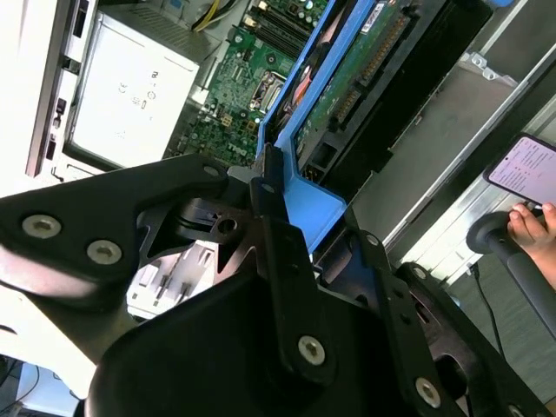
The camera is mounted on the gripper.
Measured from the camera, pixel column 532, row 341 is 2.098 meters away.
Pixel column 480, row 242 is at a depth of 0.558 meters.
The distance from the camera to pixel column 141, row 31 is 0.261 meters.
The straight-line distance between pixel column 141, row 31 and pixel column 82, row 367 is 0.267 meters.
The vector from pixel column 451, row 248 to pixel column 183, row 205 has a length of 0.578 meters.
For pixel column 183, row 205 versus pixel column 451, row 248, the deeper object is pixel column 451, row 248.
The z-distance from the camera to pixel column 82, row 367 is 0.060 meters.
